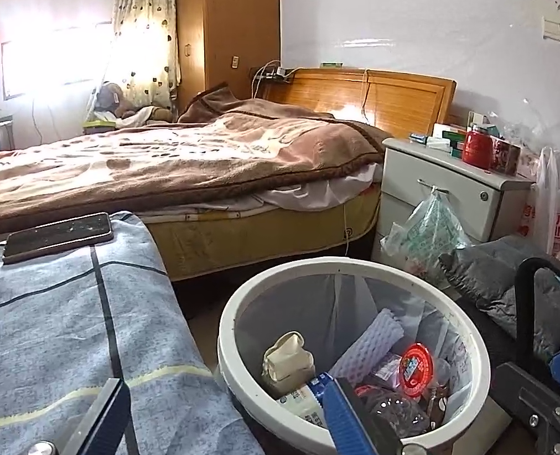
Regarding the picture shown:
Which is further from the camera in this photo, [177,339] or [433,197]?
[433,197]

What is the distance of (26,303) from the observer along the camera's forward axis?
10.31 inches

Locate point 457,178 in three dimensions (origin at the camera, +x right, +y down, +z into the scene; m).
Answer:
(0.448, -0.141, 0.776)

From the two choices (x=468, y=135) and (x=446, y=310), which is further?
(x=468, y=135)

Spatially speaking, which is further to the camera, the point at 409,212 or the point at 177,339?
the point at 409,212

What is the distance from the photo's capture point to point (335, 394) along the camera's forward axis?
0.100 m

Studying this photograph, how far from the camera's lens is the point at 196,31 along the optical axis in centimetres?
207.8

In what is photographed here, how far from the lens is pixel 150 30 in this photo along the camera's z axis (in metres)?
2.334

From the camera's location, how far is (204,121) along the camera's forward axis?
2081 millimetres

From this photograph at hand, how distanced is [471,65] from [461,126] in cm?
26.3

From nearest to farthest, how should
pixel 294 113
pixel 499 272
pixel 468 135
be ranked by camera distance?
1. pixel 499 272
2. pixel 468 135
3. pixel 294 113

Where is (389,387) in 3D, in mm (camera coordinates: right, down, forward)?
(112, 149, 294)

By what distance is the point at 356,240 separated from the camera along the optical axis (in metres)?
1.071

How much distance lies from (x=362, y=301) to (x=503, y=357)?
280 mm

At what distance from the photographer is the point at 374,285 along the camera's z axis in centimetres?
37.2

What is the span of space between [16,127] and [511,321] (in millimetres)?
3143

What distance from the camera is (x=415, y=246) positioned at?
859 millimetres

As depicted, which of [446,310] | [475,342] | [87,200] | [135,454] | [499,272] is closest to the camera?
[135,454]

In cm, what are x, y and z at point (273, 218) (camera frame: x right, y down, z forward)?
(-1.6, -2.4, 90.4)

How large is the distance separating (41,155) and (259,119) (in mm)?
1065

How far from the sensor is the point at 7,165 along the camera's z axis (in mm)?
1170

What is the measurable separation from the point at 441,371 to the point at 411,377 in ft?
0.192

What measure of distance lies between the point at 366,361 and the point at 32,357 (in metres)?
0.320
